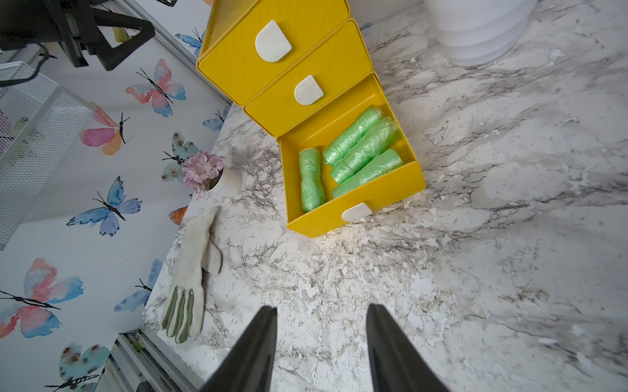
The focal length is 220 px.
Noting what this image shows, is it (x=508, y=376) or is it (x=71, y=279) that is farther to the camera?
(x=71, y=279)

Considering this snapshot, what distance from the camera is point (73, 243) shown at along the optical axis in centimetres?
51.1

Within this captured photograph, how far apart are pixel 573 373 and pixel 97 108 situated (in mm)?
892

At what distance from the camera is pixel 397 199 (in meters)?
0.296

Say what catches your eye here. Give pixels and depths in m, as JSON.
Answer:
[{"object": "pale work glove", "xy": [190, 271], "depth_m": 0.483}, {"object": "small pink flower pot", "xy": [204, 170], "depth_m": 0.445}, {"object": "bottom drawer", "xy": [319, 220], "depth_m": 0.307}]

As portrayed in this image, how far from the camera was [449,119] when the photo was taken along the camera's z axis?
0.307 meters

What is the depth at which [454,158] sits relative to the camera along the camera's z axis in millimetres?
282

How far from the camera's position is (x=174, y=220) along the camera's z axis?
670mm

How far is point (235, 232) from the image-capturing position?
469 millimetres

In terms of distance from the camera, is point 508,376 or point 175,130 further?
point 175,130

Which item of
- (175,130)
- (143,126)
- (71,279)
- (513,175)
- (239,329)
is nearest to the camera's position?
(513,175)

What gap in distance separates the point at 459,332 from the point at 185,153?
30.37 inches

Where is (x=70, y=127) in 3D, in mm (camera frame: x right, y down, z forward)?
(-440, -112, 394)

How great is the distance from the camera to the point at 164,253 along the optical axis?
0.650 metres

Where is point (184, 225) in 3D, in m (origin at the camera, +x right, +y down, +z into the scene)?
(-0.359, 0.079, 0.601)

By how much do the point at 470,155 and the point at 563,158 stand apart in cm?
7.9

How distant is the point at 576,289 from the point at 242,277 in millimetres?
425

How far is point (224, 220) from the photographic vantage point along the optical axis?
509mm
